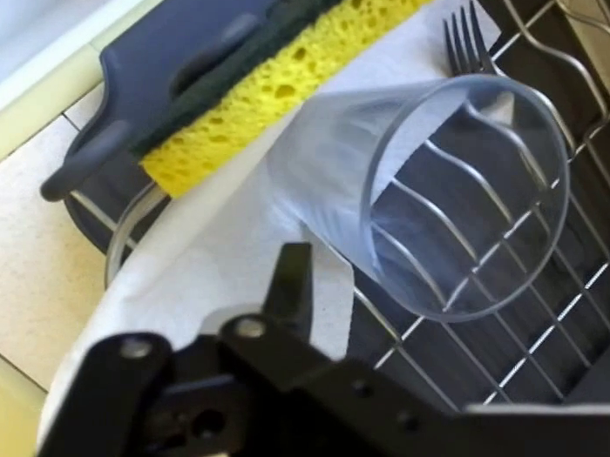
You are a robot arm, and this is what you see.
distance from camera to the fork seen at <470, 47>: 34.6 centimetres
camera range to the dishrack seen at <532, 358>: 43.4 centimetres
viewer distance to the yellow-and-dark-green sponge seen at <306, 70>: 18.8 centimetres
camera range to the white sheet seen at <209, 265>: 23.1 centimetres
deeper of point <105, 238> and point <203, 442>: point <105, 238>
